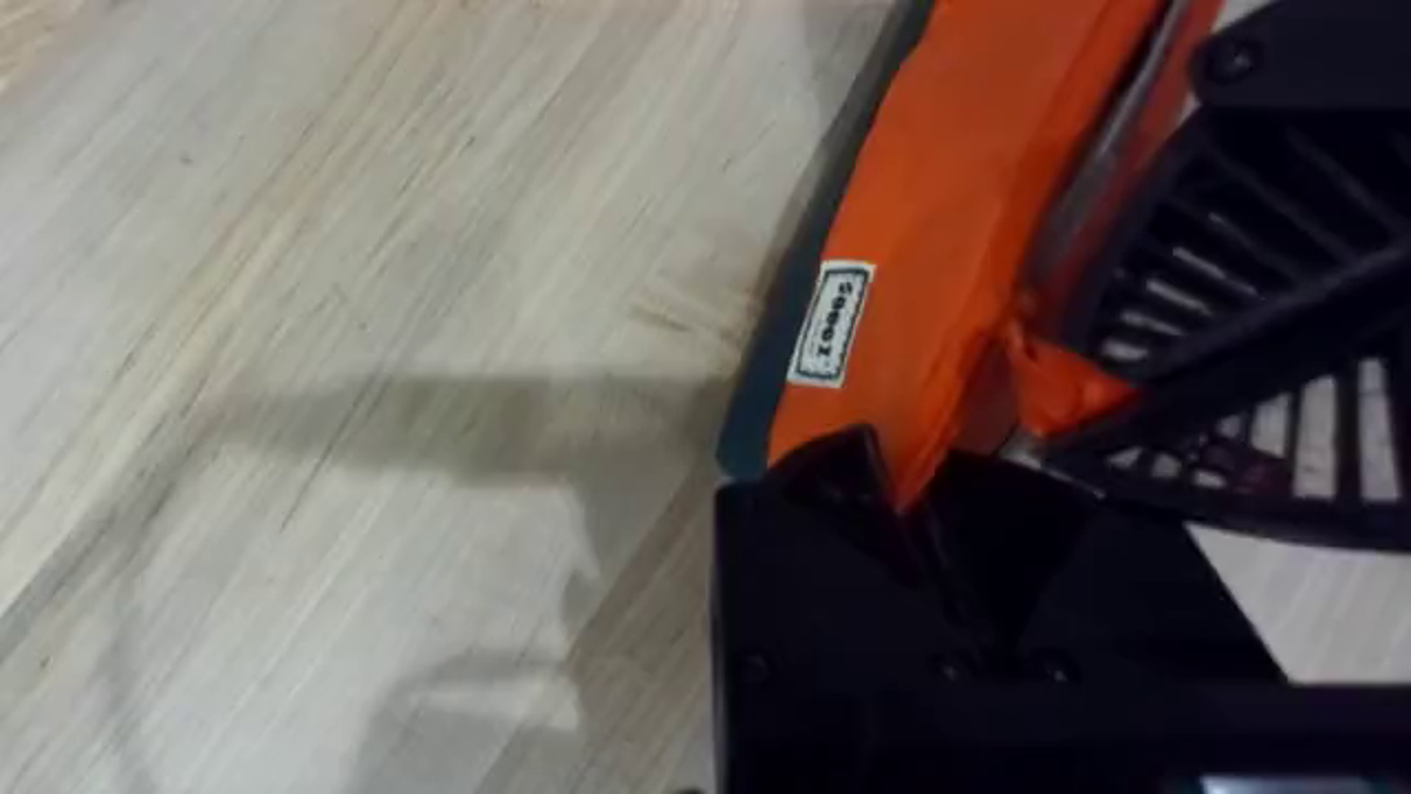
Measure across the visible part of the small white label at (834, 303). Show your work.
Real size ≈ 3.4 cm
Endpoints: (813, 384), (846, 260)
Size in pixels = √((846 - 813)² + (384 - 260)²) = 128 px
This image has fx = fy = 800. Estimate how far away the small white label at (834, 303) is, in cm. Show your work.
Distance from the camera = focal length × real size / size in pixels = 800 × 3.4 / 128 = 21.2 cm
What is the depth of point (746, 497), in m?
0.161
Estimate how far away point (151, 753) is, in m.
0.226
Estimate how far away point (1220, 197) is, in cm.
13.4
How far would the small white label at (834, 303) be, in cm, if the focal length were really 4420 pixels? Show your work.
Distance from the camera = focal length × real size / size in pixels = 4420 × 3.4 / 128 = 117.4 cm
